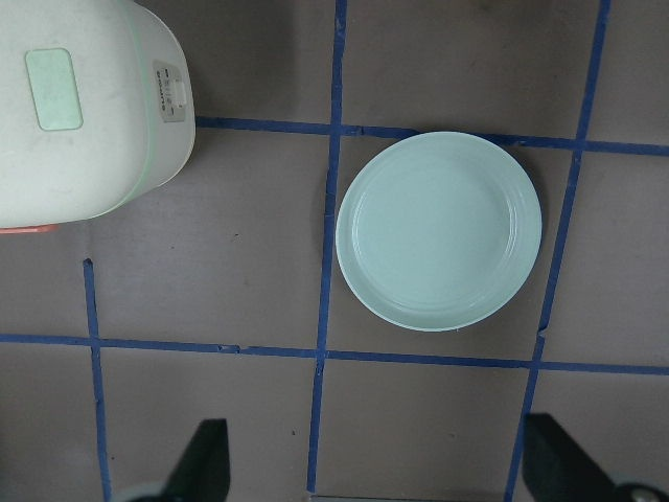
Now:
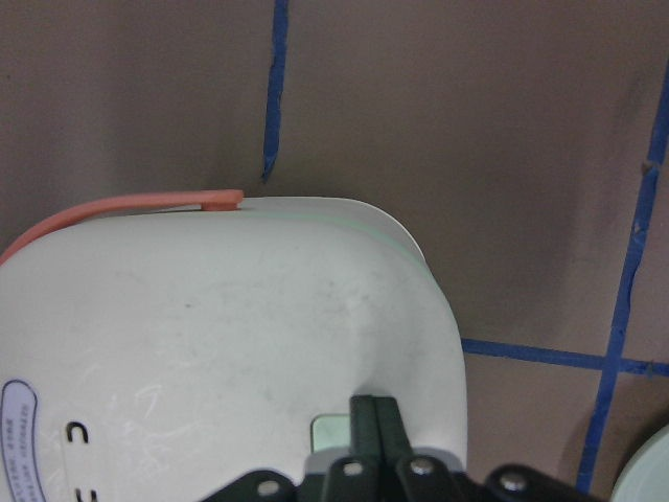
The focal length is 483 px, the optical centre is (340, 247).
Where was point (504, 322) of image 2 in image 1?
[257, 103]
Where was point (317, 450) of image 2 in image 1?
[30, 73]
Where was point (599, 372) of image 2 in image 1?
[327, 137]
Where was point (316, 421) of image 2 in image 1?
[27, 54]
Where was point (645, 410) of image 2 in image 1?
[362, 163]
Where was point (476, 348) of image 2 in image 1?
[241, 125]
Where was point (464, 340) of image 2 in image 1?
[229, 118]
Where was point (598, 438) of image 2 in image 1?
[334, 187]
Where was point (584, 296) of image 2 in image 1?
[310, 78]
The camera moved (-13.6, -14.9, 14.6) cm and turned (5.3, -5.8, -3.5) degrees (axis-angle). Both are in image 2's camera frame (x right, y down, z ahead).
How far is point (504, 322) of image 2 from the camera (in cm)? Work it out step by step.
Match in image 1: (257, 103)
Lens distortion: small
With the camera's turn undone = (257, 103) rotated by (-5.3, 5.8, 3.5) degrees = (315, 149)
Shift in x = 315 − 504 = -189 px
Pixels from centre = 315 − 340 = -25 px
Depth = (focal length × move right − pixels from centre × move ahead) / shift = (483 × (-13.6) − (-25) × 14.6) / (-189) = (-6568.8 − (-365)) / (-189) = -6203.8 / (-189) = 32.8 cm
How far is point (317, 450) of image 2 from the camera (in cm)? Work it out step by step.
Match in image 1: (30, 73)
Lens distortion: small
With the camera's turn undone = (30, 73) rotated by (-5.3, 5.8, 3.5) degrees = (111, 114)
Shift in y = 114 − 450 = -336 px
Pixels from centre = 114 − 247 = -133 px
Depth = (focal length × move down − pixels from centre × move ahead) / shift = (483 × (-14.9) − (-133) × 14.6) / (-336) = (-7196.7 − (-1941.8)) / (-336) = -5254.9 / (-336) = 15.6 cm
